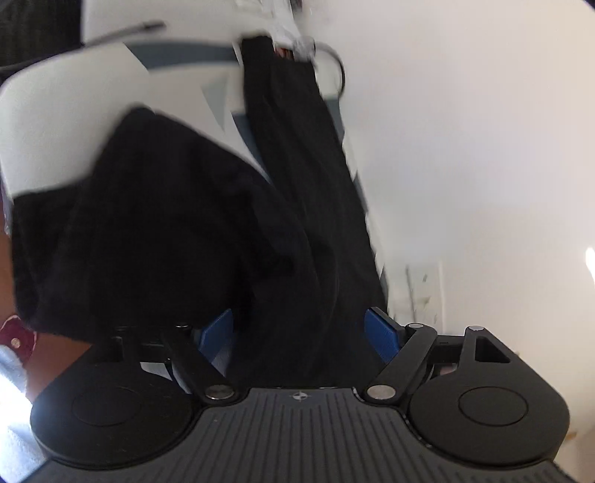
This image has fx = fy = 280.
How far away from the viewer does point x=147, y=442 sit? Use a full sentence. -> Seen from the camera, point x=147, y=442 lies at a depth of 0.039 metres.
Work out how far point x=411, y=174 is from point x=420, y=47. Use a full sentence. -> Measured in 3D, the distance from point x=411, y=174 to point x=420, y=47 is 0.305 metres.
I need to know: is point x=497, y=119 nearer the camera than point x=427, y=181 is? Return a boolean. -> True
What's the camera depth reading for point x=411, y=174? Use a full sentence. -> Looking through the camera, point x=411, y=174 is about 0.610 metres away.
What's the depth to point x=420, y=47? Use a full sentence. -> Looking through the camera, point x=420, y=47 is about 0.436 metres away.
